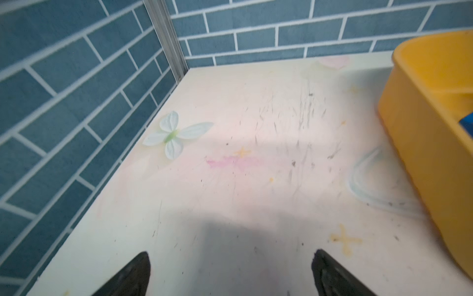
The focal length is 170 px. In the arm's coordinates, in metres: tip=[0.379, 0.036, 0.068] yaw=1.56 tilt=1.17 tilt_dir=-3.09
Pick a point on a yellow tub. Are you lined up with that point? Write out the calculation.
Yellow tub: pixel (426, 101)
Where the gripper would land if it went straight down: (240, 275)
Error right in the image ≈ 0.165 m
Error up in the image ≈ 0.099 m
Image right, in the arm's axes = (cos(yaw), sin(yaw)) = (cos(1.56), sin(1.56)) = (0.011, 1.000)
Image up, in the arm's axes = (-sin(yaw), cos(yaw)) = (-1.000, 0.011)
Move = error right * image right + error up * image up = 0.165 * (0.011, 1.000) + 0.099 * (-1.000, 0.011) = (-0.097, 0.166) m
Target = tip + move = (0.379, 0.036) + (-0.097, 0.166) = (0.282, 0.202) m
Length of the move = sqrt((-0.097)^2 + 0.166^2) = 0.192 m
Lined up (within 0.02 m)? 0.192 >= 0.02, so no
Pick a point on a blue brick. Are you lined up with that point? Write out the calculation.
Blue brick: pixel (33, 195)
Where the gripper would land if it went straight down: (240, 275)
Error right in the image ≈ -0.270 m
Error up in the image ≈ 0.091 m
Image right, in the arm's axes = (cos(yaw), sin(yaw)) = (cos(1.56), sin(1.56)) = (0.011, 1.000)
Image up, in the arm's axes = (-sin(yaw), cos(yaw)) = (-1.000, 0.011)
Move = error right * image right + error up * image up = -0.270 * (0.011, 1.000) + 0.091 * (-1.000, 0.011) = (-0.094, -0.269) m
Target = tip + move = (0.379, 0.036) + (-0.094, -0.269) = (0.285, -0.233) m
Length of the move = sqrt((-0.094)^2 + (-0.269)^2) = 0.285 m
Lined up (within 0.02 m)? 0.285 >= 0.02, so no
